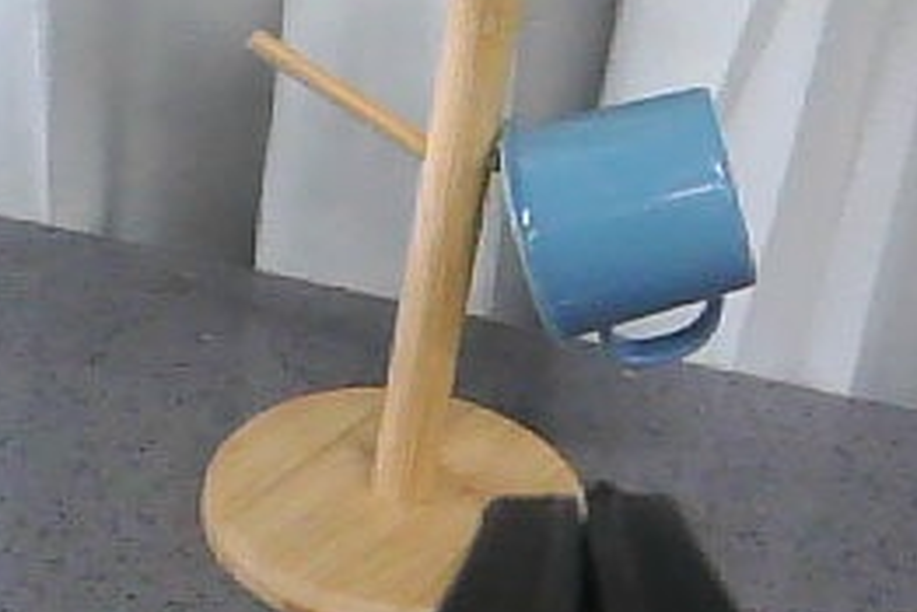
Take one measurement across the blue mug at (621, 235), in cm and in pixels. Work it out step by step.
Actual size ≈ 6.7 cm
Opposite edges: (524, 257), (740, 210)
Size in the image = √((740 - 524)² + (257 - 210)²) = 221 px
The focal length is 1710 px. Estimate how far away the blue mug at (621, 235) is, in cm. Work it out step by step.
Distance = focal length · actual size / size in the image = 1710 · 6.7 / 221 = 51.8 cm
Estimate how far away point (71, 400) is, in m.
0.609
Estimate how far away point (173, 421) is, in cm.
60.9
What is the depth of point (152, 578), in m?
0.530
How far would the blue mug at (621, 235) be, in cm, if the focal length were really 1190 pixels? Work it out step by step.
Distance = focal length · actual size / size in the image = 1190 · 6.7 / 221 = 36.1 cm
